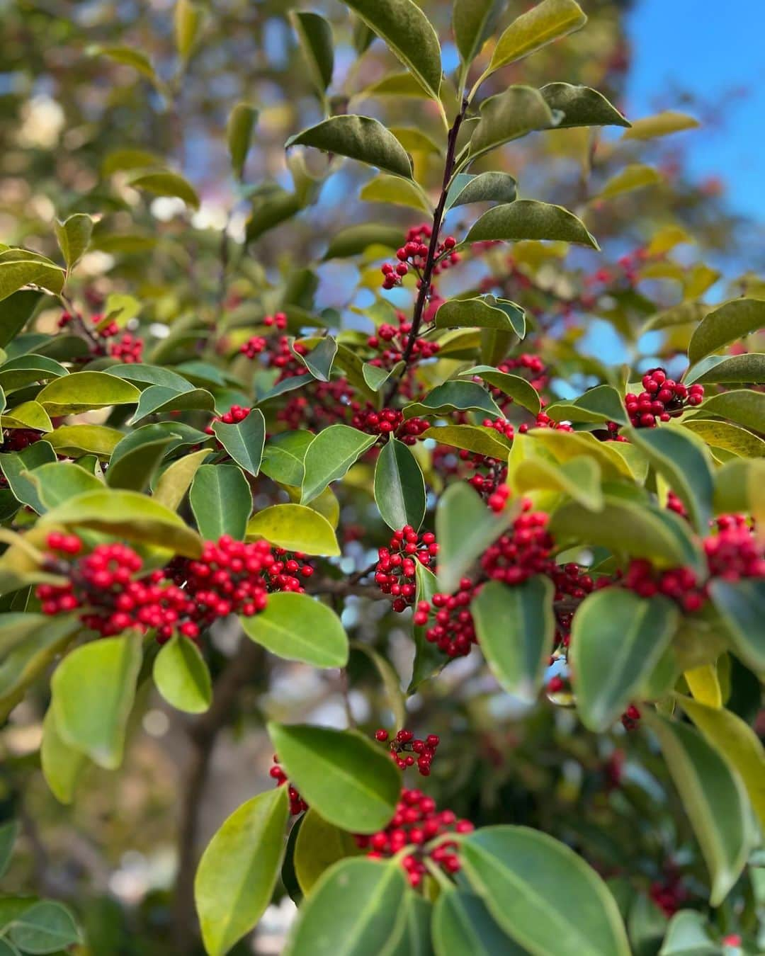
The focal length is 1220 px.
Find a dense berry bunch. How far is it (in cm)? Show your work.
Location: (417, 835)
Edge pixels: (355, 839), (472, 828)
Span in the image = sqrt((472 - 355)^2 + (839 - 828)^2) = 118 px
Real span: about 4.4 cm
Distance = focal length * real span / span in the image = 1220 * 4.4 / 118 = 45.5 cm
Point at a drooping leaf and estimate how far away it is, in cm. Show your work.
Location: (617, 650)
Edge pixels: (586, 724), (638, 597)
Span in the image = sqrt((638 - 586)^2 + (724 - 597)^2) = 137 px
Real span: about 4.8 cm
Distance = focal length * real span / span in the image = 1220 * 4.8 / 137 = 42.7 cm
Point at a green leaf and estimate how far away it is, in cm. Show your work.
Location: (707, 802)
Edge pixels: (675, 721), (737, 879)
Span in the image = sqrt((737 - 675)^2 + (879 - 721)^2) = 170 px
Real span: about 5.9 cm
Distance = focal length * real span / span in the image = 1220 * 5.9 / 170 = 42.3 cm
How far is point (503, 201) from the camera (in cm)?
57.8
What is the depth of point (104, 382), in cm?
59.4
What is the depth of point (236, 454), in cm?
55.9
